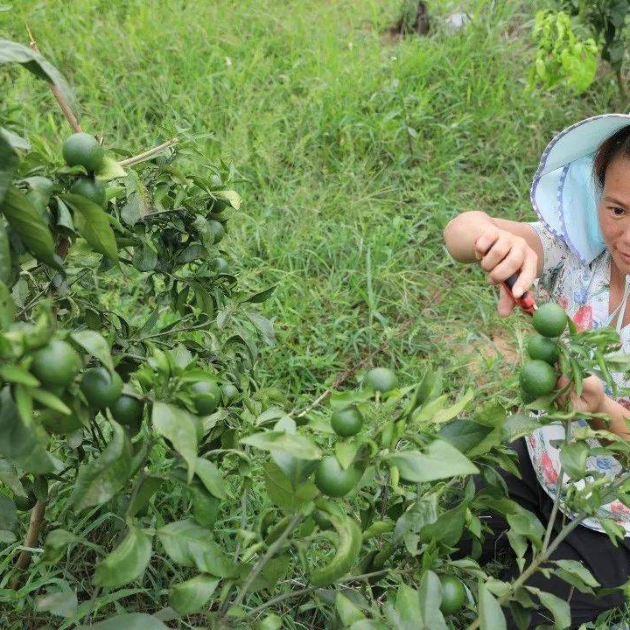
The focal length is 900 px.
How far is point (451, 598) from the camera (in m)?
1.192
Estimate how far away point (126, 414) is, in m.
1.032
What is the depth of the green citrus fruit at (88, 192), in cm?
115.4
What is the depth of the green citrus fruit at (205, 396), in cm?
106.7
